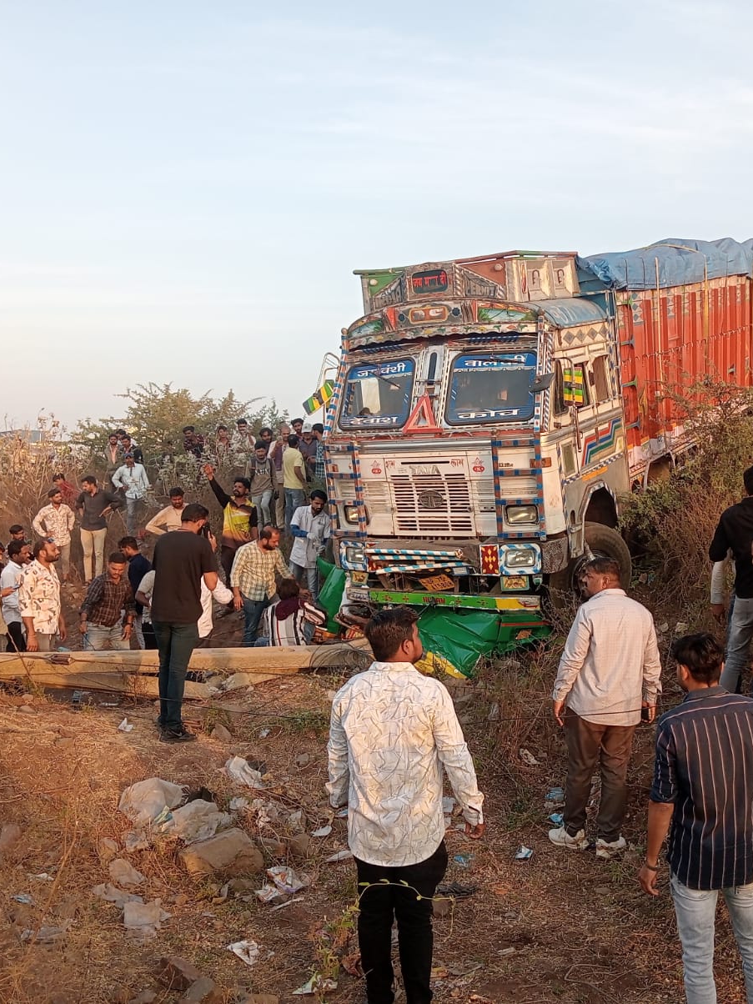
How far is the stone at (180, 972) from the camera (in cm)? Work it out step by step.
Edges: (160, 959), (195, 981)
Actual size ≈ 18.4 cm
Size in pixels = sqrt((195 - 160)^2 + (981 - 959)^2) = 41 px
Focal length ≈ 1020 px
Distance from the camera = focal length * actual size / size in pixels = 1020 * 18.4 / 41 = 457.8 cm
